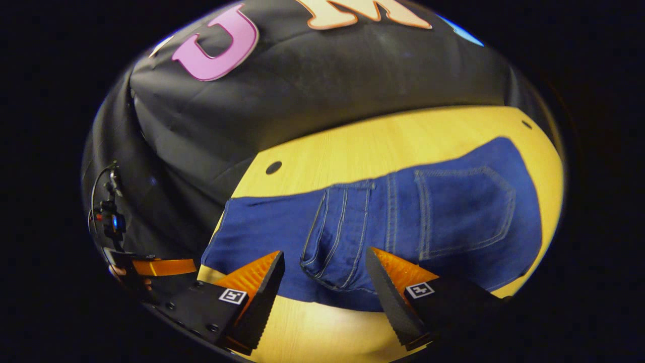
What's nearer the camera in this picture, point <308, 224> or point <322, 236>?
=> Point <322, 236>.
What's nearer the camera in this picture, point <452, 244> or point <255, 168>?
=> Point <452, 244>.
What's nearer the camera in this picture, point <289, 200> or point <393, 248>?
=> Point <393, 248>.
What is the depth value of point <358, 170>?
=> Around 0.311 meters.
how far apart point <358, 170> and point <393, 248>
=> Around 0.190 meters.
distance from point <322, 236> to point <255, 168>?
=> Around 0.384 meters.
